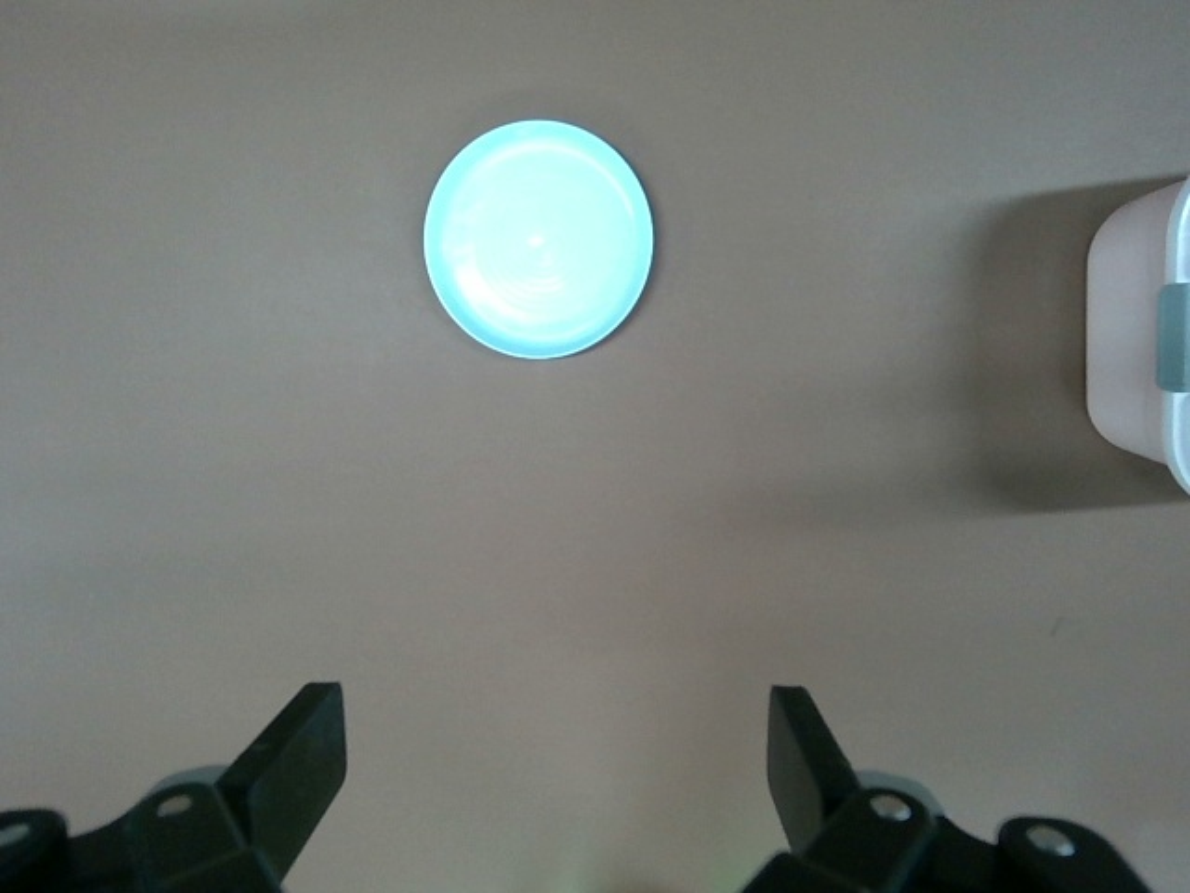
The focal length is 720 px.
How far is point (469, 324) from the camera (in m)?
0.595
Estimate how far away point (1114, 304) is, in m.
0.517
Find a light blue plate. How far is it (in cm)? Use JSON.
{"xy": [540, 222], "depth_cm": 58.4}
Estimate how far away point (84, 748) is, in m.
0.709
